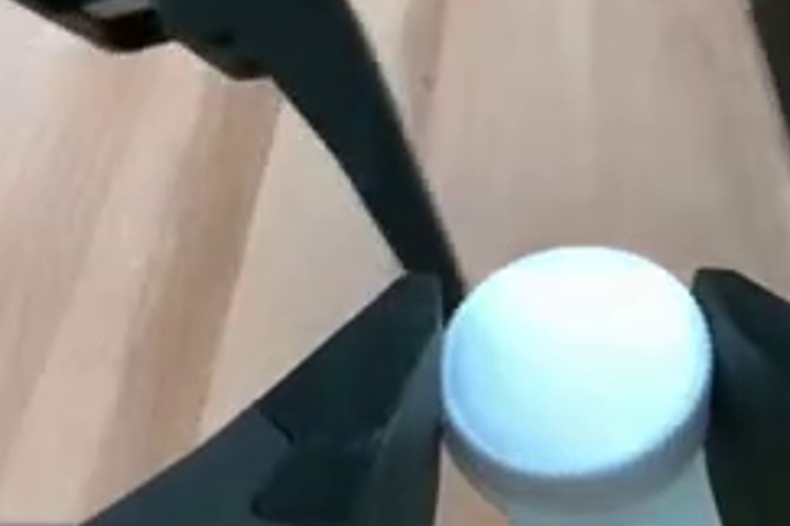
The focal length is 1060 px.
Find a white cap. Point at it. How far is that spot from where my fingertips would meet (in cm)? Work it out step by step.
Where the fingertips would meet: at (561, 312), depth ≈ 10.9 cm
White cap: at (573, 352), depth ≈ 9.9 cm
Ahead = object depth − fingertip depth = 9.9 − 10.9 = -1.0 cm
Right of the fingertips ≈ 0.0 cm
Down from the fingertips ≈ 0.2 cm
Total distance = √(ahead² + right² + down²) = √((-1.0)² + 0.0² + 0.2²) = 1.0 cm
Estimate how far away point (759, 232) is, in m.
0.258
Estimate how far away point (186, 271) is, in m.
0.281
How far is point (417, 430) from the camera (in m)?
0.081
